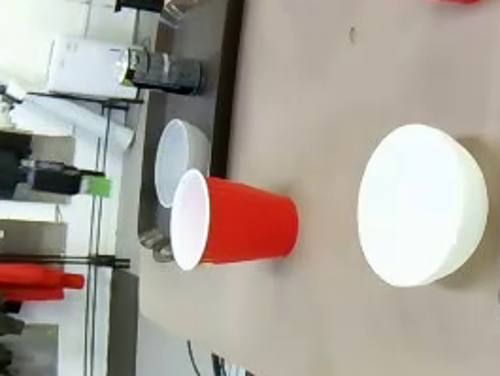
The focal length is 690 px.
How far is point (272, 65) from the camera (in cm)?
74.3
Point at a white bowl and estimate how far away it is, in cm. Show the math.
Location: (421, 203)
Edge pixels: (422, 125), (422, 284)
Size in pixels = 284 - 125 = 159 px
Actual size: about 10.7 cm
Depth = focal length * actual size / size in pixels = 690 * 10.7 / 159 = 46.4 cm
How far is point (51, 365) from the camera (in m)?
3.798
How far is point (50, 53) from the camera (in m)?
3.175
